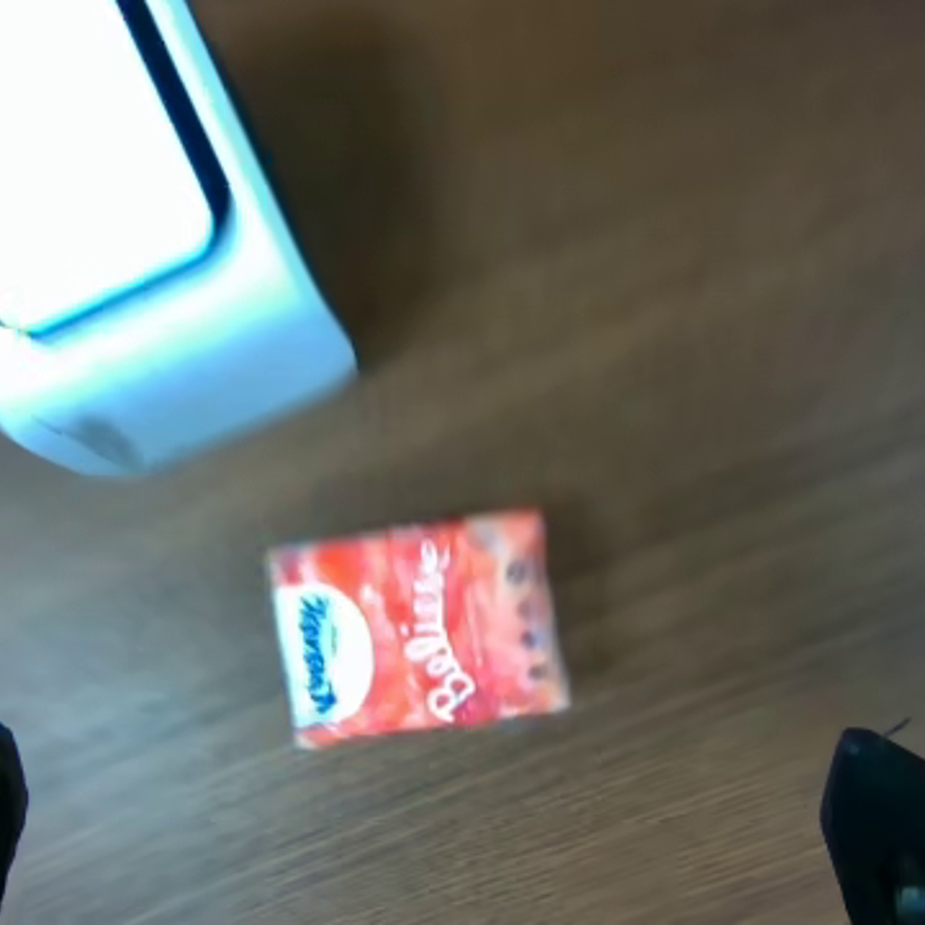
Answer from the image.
In reality, the small red packet at (420, 625) is 71 millimeters wide.
The photo places the white scanner at (62, 219) at a depth of 195 millimeters.
